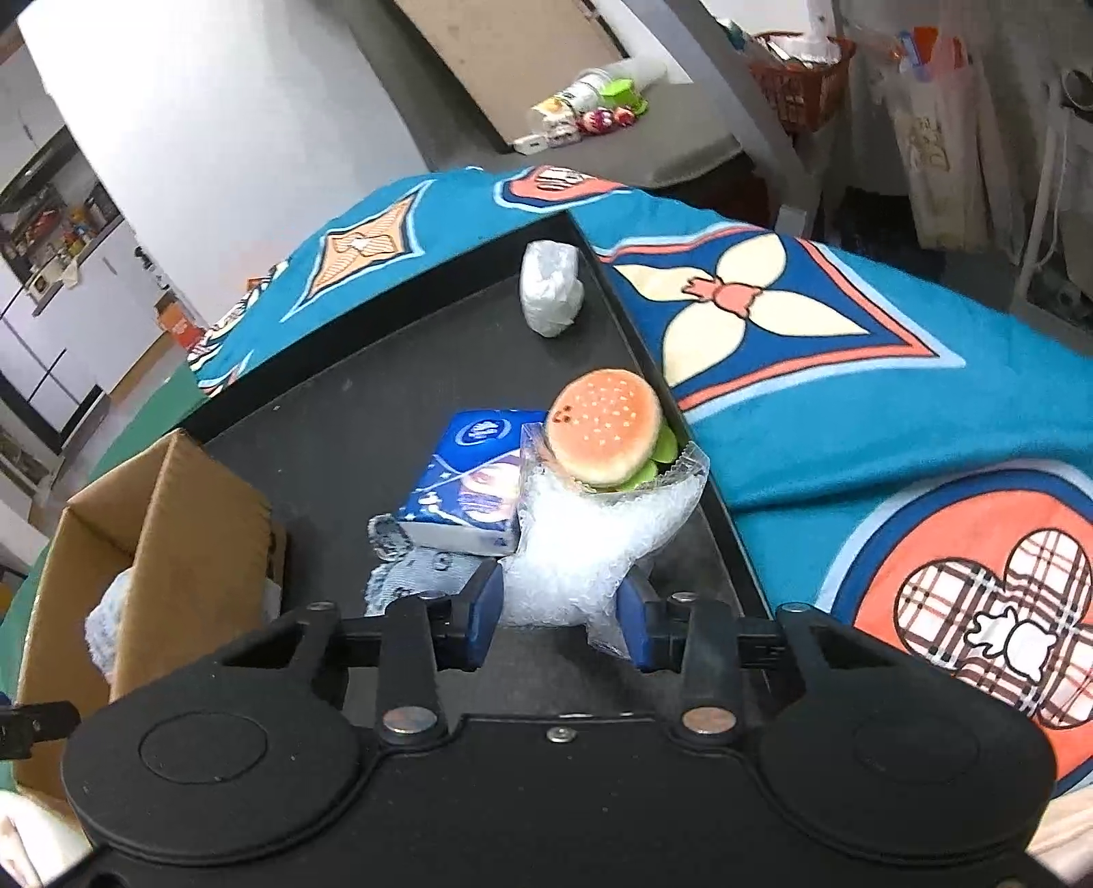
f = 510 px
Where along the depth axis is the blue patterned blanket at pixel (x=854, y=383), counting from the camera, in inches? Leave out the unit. 8
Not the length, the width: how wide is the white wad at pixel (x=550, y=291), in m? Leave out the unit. 0.04
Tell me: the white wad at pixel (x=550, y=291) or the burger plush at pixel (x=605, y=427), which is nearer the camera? burger plush
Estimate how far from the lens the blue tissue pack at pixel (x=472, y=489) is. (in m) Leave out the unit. 0.21
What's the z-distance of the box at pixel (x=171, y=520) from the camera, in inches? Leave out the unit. 7
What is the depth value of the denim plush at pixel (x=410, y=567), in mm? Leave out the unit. 207
